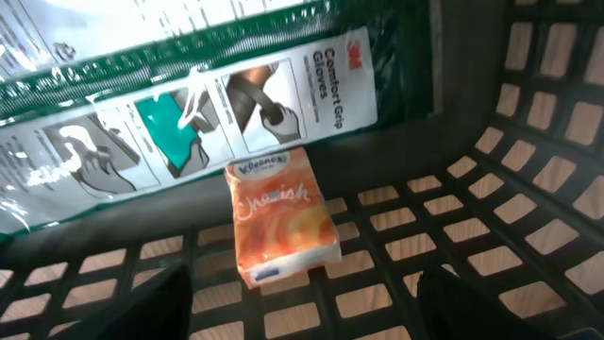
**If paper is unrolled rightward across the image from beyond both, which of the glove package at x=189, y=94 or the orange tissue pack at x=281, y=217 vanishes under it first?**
the glove package

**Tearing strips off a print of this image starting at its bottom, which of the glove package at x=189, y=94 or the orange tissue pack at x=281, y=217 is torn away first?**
the orange tissue pack

